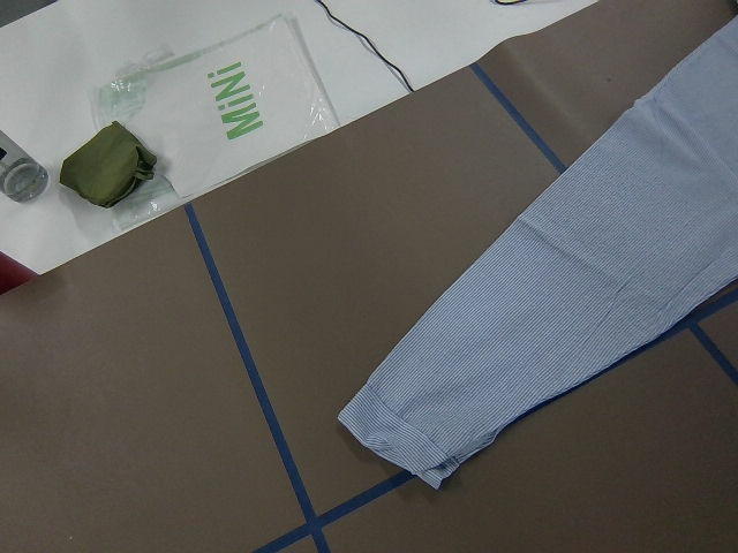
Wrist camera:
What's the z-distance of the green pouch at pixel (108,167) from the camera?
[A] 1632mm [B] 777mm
[B]
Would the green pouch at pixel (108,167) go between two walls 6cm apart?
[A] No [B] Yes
[A]
